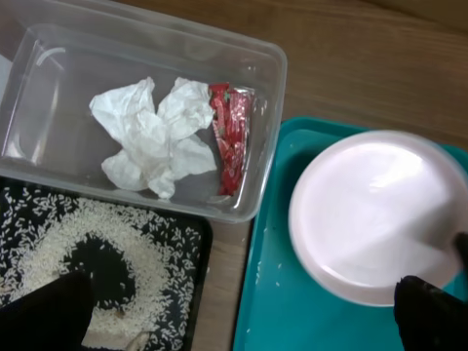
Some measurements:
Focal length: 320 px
In the photo, does the white napkin @ column 163, row 155 appear to the left of the hand? (Y/N) Y
How far in front of the end effector tip, along its axis, is the white napkin @ column 163, row 155? Tell me briefly. Roughly 26.4 centimetres.
